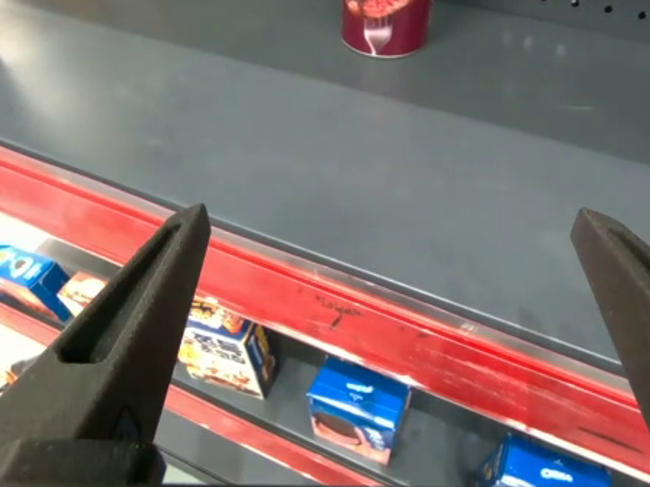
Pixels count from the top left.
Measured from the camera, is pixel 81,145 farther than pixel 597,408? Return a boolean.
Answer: true
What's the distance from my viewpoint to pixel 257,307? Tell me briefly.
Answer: Estimated at 27 cm.
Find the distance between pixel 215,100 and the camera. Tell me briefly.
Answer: Approximately 33 cm.
